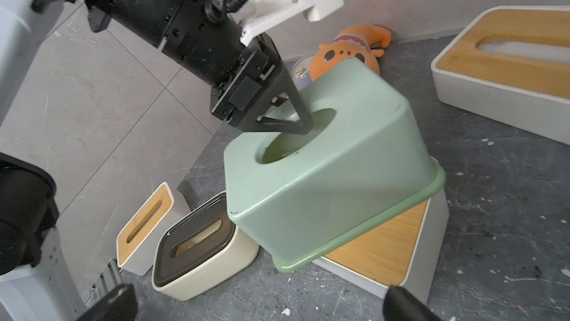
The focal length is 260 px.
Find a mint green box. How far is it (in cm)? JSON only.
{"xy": [313, 189], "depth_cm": 19.9}
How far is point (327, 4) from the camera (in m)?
0.20
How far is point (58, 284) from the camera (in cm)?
29.2
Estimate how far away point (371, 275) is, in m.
0.23
